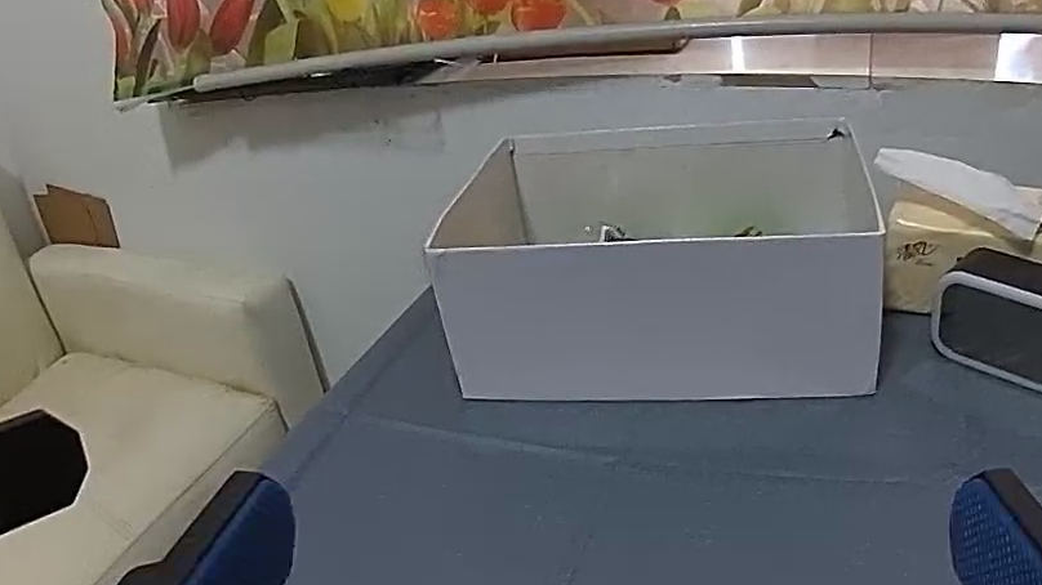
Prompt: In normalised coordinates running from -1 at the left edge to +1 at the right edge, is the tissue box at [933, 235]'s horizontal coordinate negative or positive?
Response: positive

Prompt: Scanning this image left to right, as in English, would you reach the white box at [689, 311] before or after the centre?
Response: after

